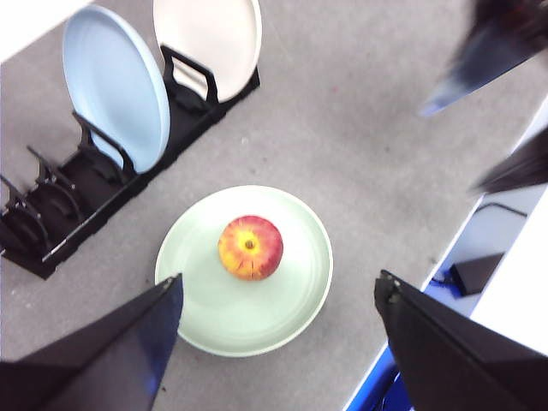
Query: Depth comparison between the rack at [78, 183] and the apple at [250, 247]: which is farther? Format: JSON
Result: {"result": "rack"}
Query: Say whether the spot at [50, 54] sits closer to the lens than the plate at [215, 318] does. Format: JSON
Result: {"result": false}
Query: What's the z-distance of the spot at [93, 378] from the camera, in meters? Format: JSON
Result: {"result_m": 0.080}
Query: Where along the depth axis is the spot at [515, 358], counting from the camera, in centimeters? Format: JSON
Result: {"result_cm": 7.6}
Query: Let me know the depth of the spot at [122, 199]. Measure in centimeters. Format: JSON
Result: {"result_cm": 51.8}
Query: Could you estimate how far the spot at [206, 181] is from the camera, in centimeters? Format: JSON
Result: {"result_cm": 53.2}
